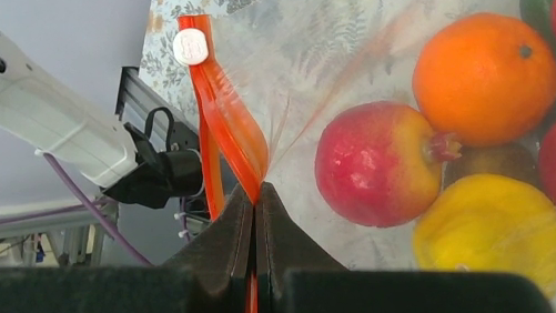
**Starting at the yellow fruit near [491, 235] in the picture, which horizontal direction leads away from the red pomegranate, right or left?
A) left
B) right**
B) right

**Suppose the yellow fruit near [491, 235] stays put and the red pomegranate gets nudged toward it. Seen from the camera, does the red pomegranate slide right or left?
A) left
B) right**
B) right

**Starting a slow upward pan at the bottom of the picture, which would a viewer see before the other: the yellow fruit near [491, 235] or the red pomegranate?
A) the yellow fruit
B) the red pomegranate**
A) the yellow fruit

